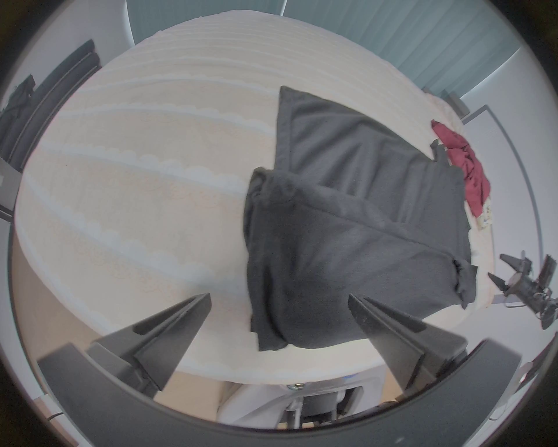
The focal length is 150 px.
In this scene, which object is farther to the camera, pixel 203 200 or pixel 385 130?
pixel 385 130

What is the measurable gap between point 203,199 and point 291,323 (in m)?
0.122

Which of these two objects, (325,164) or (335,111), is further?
(335,111)

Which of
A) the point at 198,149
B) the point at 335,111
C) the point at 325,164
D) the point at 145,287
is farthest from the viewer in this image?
the point at 335,111

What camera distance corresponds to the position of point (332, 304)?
11.4 centimetres

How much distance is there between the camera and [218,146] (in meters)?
0.129

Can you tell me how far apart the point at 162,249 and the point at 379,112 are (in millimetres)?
403

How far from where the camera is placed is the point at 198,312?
75 millimetres

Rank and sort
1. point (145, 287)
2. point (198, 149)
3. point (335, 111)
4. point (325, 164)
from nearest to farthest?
point (145, 287), point (198, 149), point (325, 164), point (335, 111)

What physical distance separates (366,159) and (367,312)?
172 millimetres

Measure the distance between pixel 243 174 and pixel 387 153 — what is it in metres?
0.209

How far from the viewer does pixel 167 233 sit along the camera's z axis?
0.102 m

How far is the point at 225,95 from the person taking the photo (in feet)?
0.480

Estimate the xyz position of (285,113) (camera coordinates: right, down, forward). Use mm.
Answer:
(9, -128, 154)

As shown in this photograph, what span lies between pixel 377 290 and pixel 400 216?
0.097m

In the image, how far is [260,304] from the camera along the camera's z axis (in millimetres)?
104

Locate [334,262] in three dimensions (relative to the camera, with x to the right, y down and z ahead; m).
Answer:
(0.048, 0.033, 0.122)

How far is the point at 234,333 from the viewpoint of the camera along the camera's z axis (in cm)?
9.8

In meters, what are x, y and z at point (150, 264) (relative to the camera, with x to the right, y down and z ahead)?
(-0.099, 0.032, 0.093)

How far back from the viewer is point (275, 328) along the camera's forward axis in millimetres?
104

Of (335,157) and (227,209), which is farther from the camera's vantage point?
(335,157)

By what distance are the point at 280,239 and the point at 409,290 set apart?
0.592 feet

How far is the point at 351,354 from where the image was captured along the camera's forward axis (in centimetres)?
11.3
